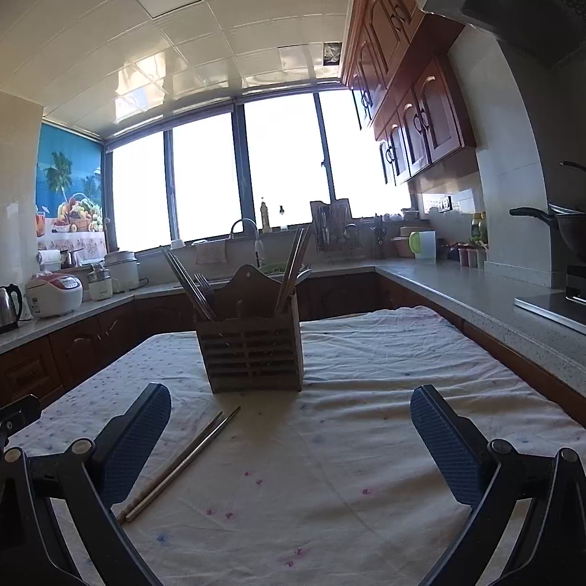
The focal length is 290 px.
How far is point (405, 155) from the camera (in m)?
1.355
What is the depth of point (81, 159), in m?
1.766
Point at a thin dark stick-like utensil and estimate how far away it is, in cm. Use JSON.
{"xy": [161, 488], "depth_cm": 21.5}
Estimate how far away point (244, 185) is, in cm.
210.8
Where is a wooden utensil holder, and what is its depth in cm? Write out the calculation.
Position in the image: (245, 353)
Edges: (202, 354), (301, 342)
Size in pixels = sqrt((301 - 202)^2 + (354 - 342)^2) = 100 px
Physical size: about 14.7 cm
Depth = focal length * physical size / size in pixels = 290 * 14.7 / 100 = 42.6 cm
